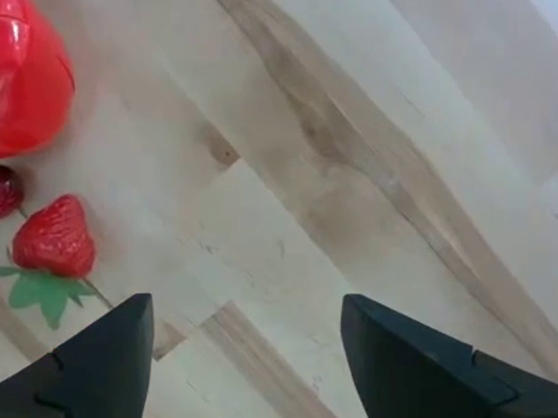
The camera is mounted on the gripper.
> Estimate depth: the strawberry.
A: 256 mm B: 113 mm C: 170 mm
C
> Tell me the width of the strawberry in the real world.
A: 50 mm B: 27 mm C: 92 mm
B
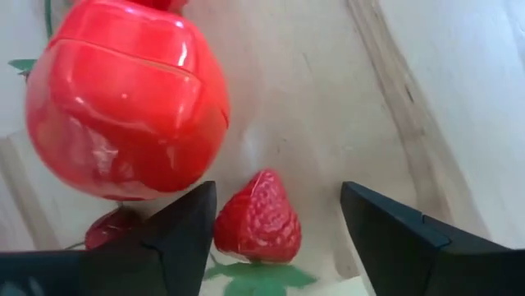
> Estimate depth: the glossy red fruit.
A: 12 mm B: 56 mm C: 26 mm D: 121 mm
B
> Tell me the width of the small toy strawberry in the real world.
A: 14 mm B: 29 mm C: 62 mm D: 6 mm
B
